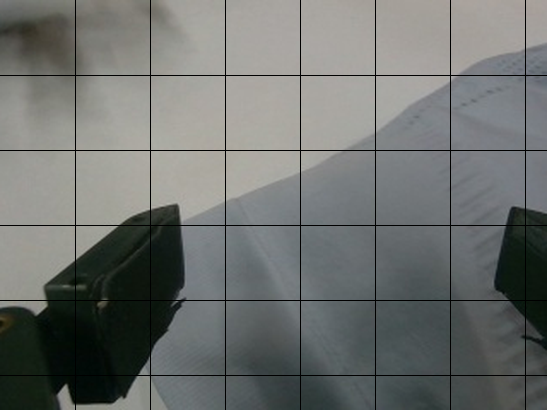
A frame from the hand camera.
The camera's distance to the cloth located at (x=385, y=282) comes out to 13.5 centimetres.
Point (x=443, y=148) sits 16.2 centimetres from the camera.
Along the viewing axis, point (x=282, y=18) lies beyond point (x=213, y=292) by 16.0 centimetres.
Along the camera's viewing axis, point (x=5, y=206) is 23.1 centimetres out.
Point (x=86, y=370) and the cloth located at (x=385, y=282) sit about 10.1 centimetres from each other.
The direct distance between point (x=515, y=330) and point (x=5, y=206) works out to 26.5 centimetres.
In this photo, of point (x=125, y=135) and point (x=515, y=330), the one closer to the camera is point (x=515, y=330).
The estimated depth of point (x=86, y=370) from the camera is 6.7 centimetres.
